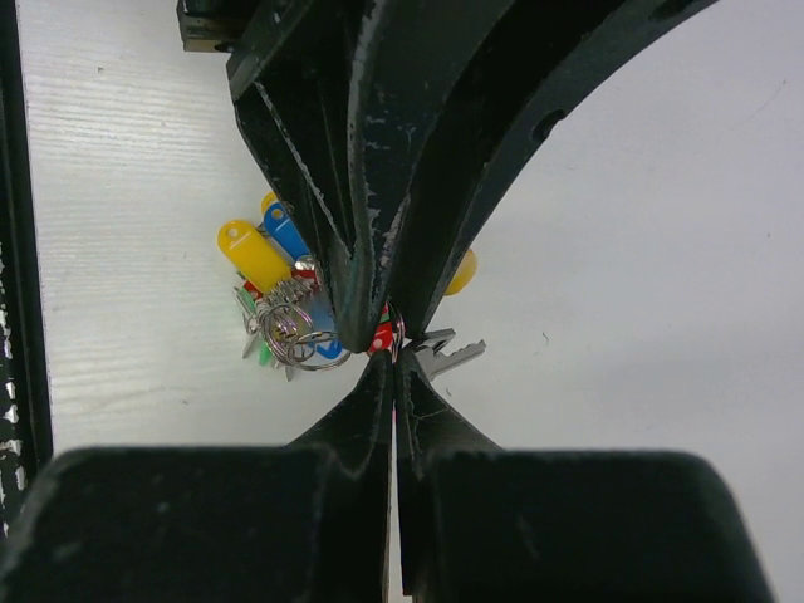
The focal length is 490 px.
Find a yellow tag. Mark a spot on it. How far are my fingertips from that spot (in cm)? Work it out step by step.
Where the fingertips would meet: pixel (395, 358), depth ≈ 14.9 cm
Yellow tag: pixel (241, 244), depth ≈ 26.5 cm
Ahead = object depth - fingertip depth = 26.5 - 14.9 = 11.6 cm
Right of the fingertips ≈ -8.5 cm
Down from the fingertips ≈ -4.9 cm
Total distance = sqrt(ahead^2 + right^2 + down^2) = sqrt(11.6^2 + (-8.5)^2 + (-4.9)^2) = 15.2 cm
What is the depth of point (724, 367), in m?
0.423
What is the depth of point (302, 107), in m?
0.116
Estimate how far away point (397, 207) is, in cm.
10.6
